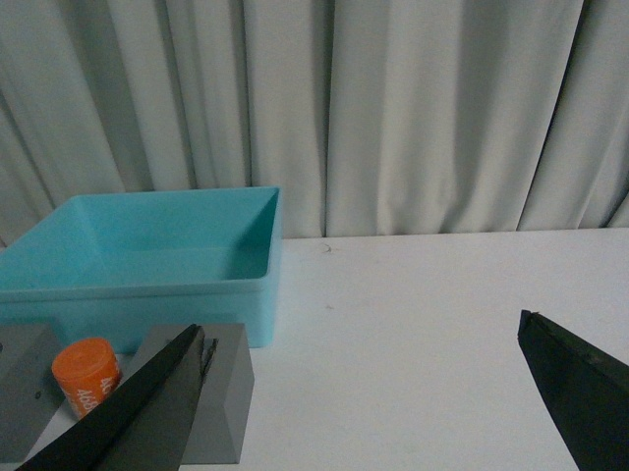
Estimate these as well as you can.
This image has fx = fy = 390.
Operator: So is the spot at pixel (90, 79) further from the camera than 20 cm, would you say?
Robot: yes
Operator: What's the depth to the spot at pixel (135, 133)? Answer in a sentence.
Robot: Relative to the camera, the spot at pixel (135, 133) sits at a depth of 56.7 cm.
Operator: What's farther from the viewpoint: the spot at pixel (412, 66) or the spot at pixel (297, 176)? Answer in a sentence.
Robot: Of the spot at pixel (412, 66) and the spot at pixel (297, 176), the one sitting further away is the spot at pixel (297, 176).
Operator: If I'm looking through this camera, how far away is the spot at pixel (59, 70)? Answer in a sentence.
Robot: The distance between the lens and the spot at pixel (59, 70) is 50.3 cm.
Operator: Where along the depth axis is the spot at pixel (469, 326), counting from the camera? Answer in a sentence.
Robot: The spot at pixel (469, 326) sits 47.5 cm from the camera.
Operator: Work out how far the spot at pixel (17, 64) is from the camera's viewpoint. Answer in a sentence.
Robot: From the viewpoint of this photo, the spot at pixel (17, 64) is 49.4 cm away.
